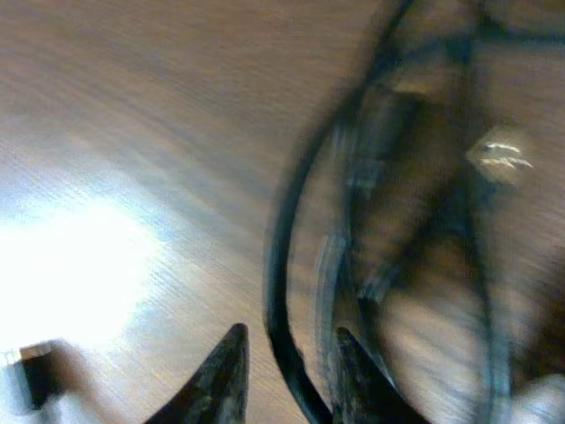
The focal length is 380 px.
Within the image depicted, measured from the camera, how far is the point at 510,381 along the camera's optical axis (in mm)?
110

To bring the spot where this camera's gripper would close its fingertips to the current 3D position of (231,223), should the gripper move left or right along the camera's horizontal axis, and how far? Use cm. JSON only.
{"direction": "left", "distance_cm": 2.2}

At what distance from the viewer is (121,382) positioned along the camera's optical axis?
16.8 centimetres

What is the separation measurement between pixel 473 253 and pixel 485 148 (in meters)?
0.032

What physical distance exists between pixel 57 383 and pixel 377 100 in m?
0.192

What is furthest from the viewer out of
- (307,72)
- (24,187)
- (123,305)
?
(24,187)

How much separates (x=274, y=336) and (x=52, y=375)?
123mm

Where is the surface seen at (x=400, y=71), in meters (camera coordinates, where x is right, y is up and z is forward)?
(0.039, 0.046, 0.124)

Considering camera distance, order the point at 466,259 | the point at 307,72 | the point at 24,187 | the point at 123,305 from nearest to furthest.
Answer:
the point at 466,259 < the point at 307,72 < the point at 123,305 < the point at 24,187

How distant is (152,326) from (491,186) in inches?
5.48

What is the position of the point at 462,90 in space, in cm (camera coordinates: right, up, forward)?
(5.6, 3.8, 11.6)

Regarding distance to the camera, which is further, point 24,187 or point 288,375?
point 24,187

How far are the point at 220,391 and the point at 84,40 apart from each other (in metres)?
0.180

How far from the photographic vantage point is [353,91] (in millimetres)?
130

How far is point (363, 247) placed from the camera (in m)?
0.128

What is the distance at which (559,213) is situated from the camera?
10.6cm

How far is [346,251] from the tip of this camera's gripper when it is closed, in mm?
45

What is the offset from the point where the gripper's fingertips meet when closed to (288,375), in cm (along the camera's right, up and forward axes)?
(0.0, -2.2, 3.8)

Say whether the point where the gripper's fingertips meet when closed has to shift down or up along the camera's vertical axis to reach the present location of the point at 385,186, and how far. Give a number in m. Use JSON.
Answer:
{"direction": "up", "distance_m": 0.043}

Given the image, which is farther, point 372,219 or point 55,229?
point 55,229

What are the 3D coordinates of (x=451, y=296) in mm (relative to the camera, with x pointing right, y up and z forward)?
(52, -26, 117)

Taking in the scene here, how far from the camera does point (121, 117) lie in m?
0.170

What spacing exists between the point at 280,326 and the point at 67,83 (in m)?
0.152

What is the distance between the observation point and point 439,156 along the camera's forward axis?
4.67 inches

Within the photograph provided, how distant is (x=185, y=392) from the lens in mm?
64

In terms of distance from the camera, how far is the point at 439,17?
0.392 feet

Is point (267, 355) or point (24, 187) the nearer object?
point (267, 355)
